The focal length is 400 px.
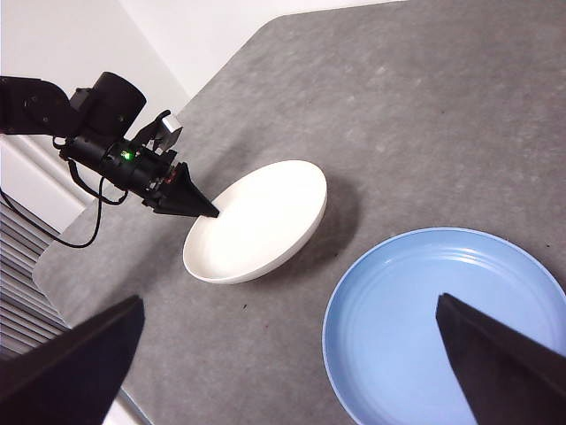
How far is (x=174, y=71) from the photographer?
1.449m

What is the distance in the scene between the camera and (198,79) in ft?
4.638

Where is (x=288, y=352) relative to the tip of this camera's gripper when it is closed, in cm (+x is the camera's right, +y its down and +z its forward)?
(-0.2, 11.3, 27.8)

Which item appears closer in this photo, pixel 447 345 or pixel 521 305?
pixel 447 345

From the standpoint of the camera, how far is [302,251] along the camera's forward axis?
0.475 meters

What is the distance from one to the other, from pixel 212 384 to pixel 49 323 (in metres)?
1.184

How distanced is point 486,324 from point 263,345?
0.347 metres

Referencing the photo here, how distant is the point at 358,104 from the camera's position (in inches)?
23.97

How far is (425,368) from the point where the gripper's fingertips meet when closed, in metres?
0.261

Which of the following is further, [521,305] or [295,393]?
[295,393]

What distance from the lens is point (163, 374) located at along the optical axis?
45.3 cm

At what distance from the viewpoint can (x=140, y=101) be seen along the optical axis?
18.77 inches

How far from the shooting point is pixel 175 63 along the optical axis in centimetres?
140.6

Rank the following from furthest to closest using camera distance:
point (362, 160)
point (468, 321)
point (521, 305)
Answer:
point (362, 160)
point (521, 305)
point (468, 321)

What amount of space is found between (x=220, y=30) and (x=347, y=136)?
2.432 feet

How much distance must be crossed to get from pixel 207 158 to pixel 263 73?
23.5 cm

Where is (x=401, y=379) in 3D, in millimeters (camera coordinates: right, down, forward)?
(94, 142, 337)

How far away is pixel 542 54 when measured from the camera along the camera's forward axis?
0.507m

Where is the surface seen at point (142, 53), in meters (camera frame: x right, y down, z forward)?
(-0.506, -0.542, 1.378)

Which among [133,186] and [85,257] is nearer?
[133,186]

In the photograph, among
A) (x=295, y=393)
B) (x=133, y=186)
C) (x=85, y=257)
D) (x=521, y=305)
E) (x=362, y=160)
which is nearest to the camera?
(x=521, y=305)

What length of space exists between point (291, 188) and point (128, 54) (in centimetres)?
111.2

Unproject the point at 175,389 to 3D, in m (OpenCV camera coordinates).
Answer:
(-0.124, 0.193, 0.435)

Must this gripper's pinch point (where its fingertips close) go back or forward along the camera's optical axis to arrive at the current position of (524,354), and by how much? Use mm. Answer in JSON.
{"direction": "back", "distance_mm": 39}

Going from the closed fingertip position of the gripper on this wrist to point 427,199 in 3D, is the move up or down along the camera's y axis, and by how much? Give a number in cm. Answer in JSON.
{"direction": "up", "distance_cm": 4.2}

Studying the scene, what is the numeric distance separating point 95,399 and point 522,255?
34.2 centimetres

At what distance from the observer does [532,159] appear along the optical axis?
0.420 metres
